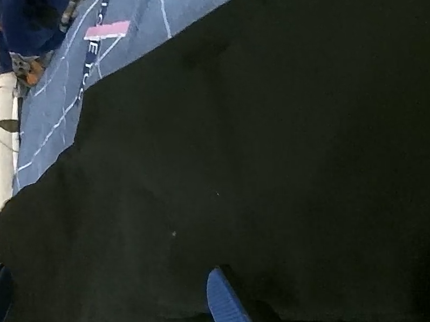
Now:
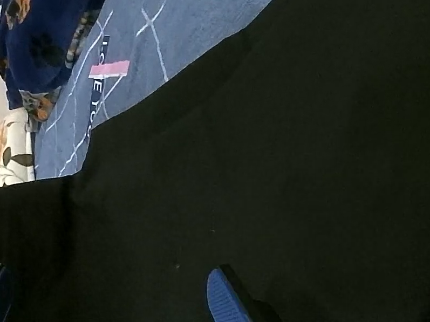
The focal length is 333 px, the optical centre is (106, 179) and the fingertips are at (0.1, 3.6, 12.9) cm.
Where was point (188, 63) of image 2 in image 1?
[194, 20]
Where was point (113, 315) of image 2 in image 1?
[97, 285]
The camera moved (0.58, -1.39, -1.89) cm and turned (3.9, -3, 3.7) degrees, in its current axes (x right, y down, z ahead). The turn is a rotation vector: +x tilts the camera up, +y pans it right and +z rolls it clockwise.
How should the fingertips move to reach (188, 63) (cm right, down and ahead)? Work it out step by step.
Match in image 1: (194, 20)
Lens distortion: too large to triangulate
Depth by eye: about 22.6 cm
Right of the camera: about 5.9 cm
Down from the camera: about -8.4 cm
Offset = (right, down, depth) - fingertips = (5.9, -8.4, 22.6) - (0.1, 3.6, 12.9) = (5.8, -12.0, 9.7) cm
Would closing now pinch that exact spot? no
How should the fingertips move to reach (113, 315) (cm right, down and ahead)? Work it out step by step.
Match in image 1: (97, 285)
Lens distortion: small
Without the rotation = (97, 285) rotated by (-3.9, 3, -3.7) degrees = (122, 310)
Disparity in x = 122 - 113 = 9 px, too small to triangulate
Depth by eye: about 25.5 cm
Right of the camera: about 0.5 cm
Down from the camera: about 11.1 cm
Offset = (right, down, depth) - fingertips = (0.5, 11.1, 25.5) - (0.1, 3.6, 12.9) = (0.4, 7.5, 12.6) cm
Would closing now pinch that exact spot? no
